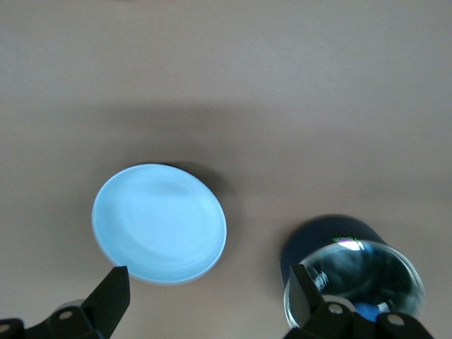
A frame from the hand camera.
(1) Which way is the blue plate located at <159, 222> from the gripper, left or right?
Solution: left
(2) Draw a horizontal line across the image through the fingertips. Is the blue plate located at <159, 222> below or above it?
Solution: above
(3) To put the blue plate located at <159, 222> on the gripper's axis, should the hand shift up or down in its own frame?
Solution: down
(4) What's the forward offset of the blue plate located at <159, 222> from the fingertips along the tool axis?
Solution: about 25.6cm
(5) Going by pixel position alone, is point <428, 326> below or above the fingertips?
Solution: below
